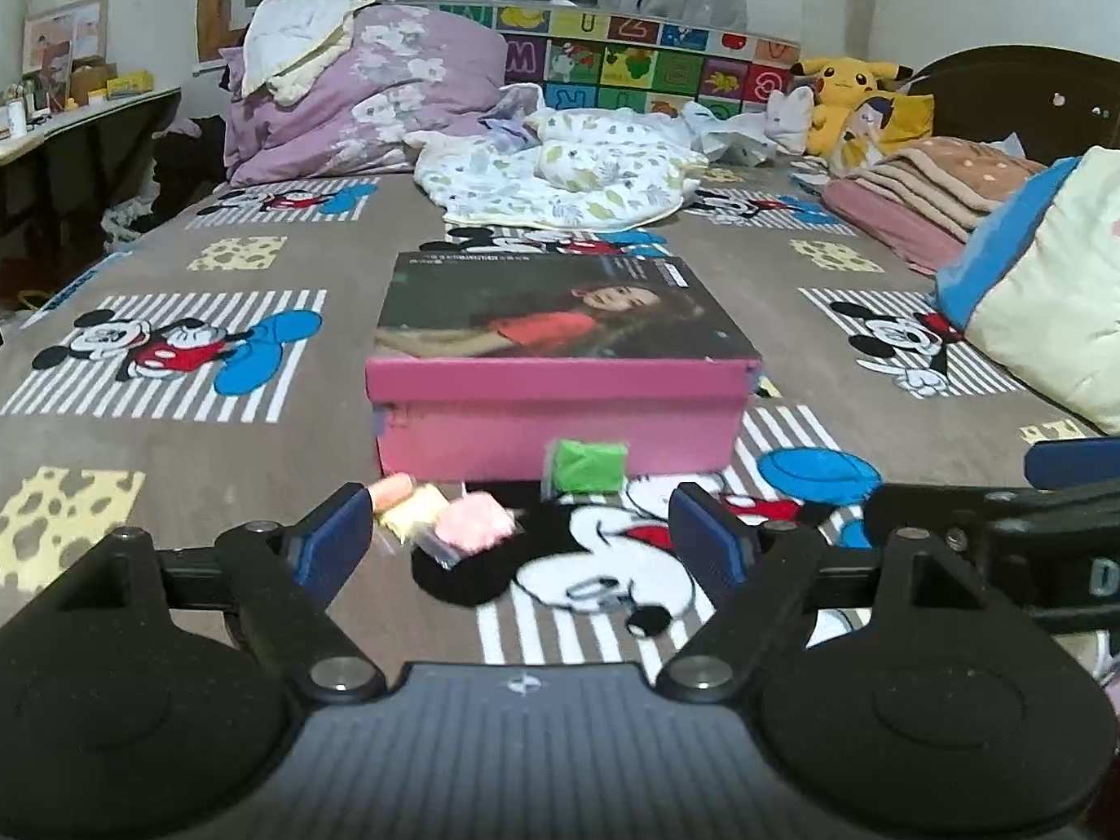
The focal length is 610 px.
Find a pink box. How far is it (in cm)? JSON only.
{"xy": [469, 397], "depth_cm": 41.5}
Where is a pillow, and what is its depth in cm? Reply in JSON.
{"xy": [415, 70], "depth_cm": 130.9}
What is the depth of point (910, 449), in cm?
50.1
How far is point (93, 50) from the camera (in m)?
1.49
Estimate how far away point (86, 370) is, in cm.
54.9
